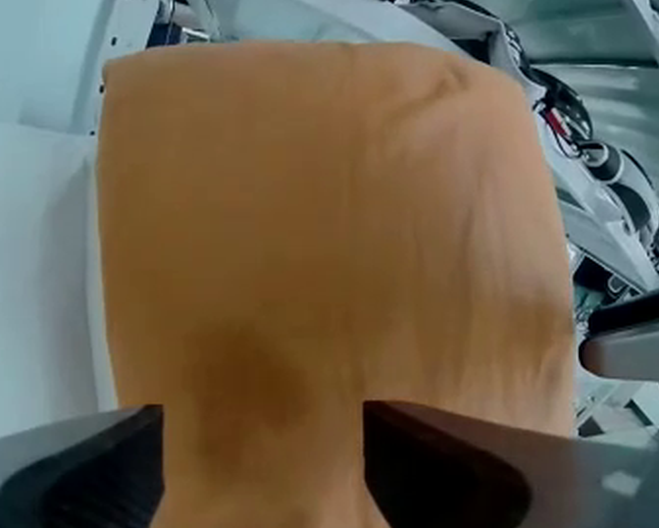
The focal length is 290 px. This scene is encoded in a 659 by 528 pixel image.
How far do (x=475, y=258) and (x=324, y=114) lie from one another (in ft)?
0.382

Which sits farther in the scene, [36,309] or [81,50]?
[81,50]

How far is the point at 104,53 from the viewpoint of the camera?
241 mm

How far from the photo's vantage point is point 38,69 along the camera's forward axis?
0.574 ft

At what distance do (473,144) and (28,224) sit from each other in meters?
0.300

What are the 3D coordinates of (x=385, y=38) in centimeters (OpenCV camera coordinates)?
(7.9, -26.8, 31.4)

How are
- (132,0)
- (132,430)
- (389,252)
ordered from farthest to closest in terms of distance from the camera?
(132,0) → (389,252) → (132,430)

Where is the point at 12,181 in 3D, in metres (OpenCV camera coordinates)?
(-0.216, -0.061, 0.129)

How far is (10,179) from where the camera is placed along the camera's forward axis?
0.421ft

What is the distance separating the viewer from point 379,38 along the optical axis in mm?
313

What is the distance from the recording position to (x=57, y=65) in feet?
0.652

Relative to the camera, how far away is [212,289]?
0.425 ft

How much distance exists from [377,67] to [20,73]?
0.324 m

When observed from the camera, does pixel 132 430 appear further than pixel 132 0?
No

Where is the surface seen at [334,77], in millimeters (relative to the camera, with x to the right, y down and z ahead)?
(7, -114, 167)

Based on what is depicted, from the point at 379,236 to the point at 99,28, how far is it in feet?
1.302

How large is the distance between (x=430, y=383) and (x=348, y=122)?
145 mm

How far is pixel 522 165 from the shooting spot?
0.198 m

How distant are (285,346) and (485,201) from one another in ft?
0.475

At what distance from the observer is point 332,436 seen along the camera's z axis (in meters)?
0.131

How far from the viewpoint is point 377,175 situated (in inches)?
6.20

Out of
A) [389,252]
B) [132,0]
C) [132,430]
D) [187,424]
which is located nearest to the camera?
[132,430]

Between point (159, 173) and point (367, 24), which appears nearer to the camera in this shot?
point (159, 173)
